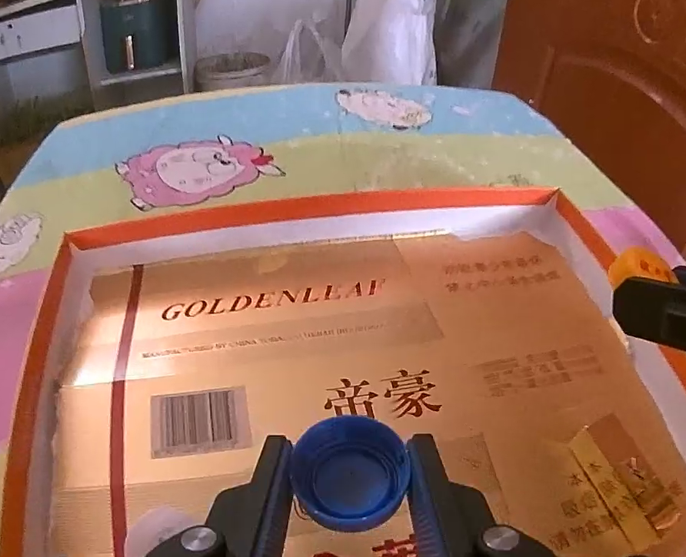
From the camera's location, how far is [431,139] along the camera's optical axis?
1.301ft

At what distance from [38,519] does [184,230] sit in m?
0.162

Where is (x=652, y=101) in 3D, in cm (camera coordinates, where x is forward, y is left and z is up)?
(54.7, -44.5, 27.3)

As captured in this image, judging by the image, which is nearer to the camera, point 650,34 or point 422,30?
point 650,34

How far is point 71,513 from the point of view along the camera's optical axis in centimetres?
14.6

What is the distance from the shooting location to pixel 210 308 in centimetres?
22.8

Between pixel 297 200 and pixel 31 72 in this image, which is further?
pixel 31 72

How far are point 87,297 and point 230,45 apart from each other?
5.903 feet

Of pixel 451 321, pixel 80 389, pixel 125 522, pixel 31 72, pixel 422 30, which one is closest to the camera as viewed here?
pixel 125 522

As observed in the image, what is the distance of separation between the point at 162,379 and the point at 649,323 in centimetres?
18.9

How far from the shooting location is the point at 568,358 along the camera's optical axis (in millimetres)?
215

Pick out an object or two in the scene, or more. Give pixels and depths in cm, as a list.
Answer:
- blue bottle cap (347, 473): 11.1 cm
- cartoon-sheep cloth (201, 174): 33.9 cm
- shallow orange-rimmed box (37, 344): 17.6 cm

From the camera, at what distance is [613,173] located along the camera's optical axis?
0.663 m

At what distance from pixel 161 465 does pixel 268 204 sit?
0.143 metres

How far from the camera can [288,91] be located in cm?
46.9

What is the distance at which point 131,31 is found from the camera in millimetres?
1310

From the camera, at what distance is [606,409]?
19.4cm

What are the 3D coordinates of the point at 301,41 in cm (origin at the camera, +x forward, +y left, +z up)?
(111.4, 10.9, 61.7)
